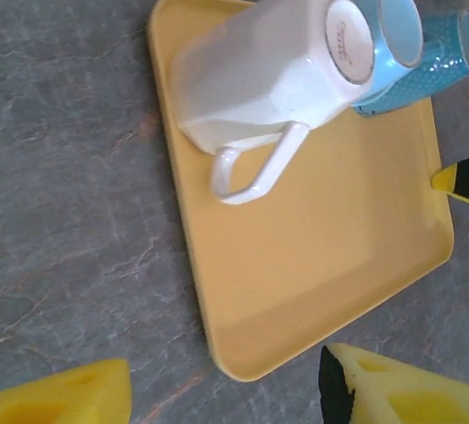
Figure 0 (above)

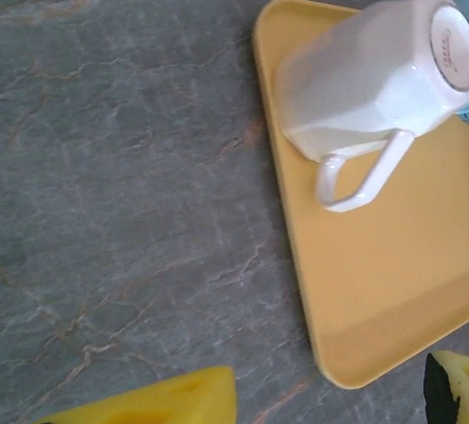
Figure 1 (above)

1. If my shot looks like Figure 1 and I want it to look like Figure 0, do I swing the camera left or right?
right
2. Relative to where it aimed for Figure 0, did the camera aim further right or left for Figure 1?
left
